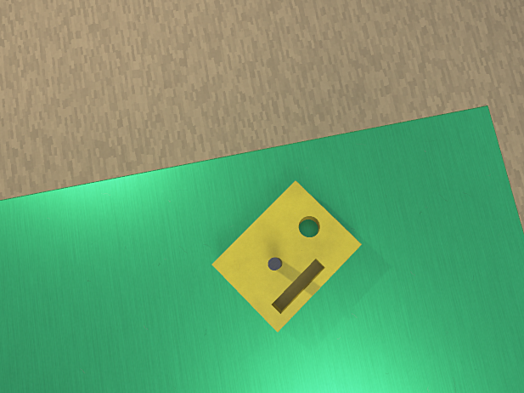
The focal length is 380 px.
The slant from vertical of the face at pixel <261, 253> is 90°.
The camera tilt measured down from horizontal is 79°.
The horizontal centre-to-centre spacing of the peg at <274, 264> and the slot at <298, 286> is 3.8 centimeters.
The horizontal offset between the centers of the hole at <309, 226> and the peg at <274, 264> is 6.0 centimeters.
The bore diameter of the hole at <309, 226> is 2.7 centimeters.
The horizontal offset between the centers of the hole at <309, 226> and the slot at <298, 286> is 7.3 centimeters.
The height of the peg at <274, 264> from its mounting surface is 4.8 centimeters.
